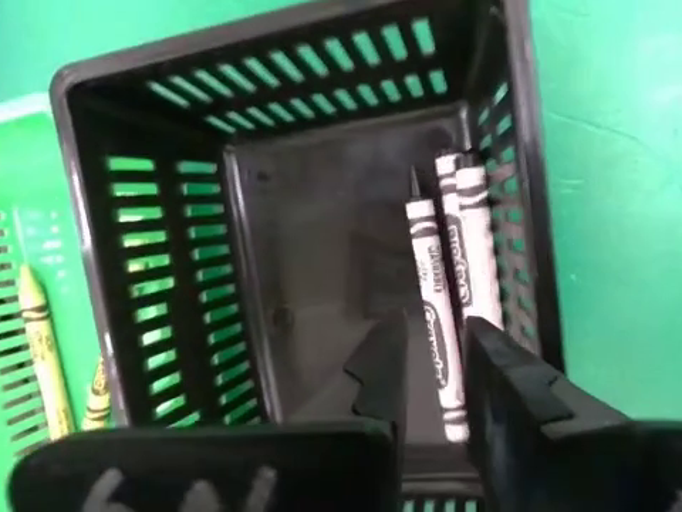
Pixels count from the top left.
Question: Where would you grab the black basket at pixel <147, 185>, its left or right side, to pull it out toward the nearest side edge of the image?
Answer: left

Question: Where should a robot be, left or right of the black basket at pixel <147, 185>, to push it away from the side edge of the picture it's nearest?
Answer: left

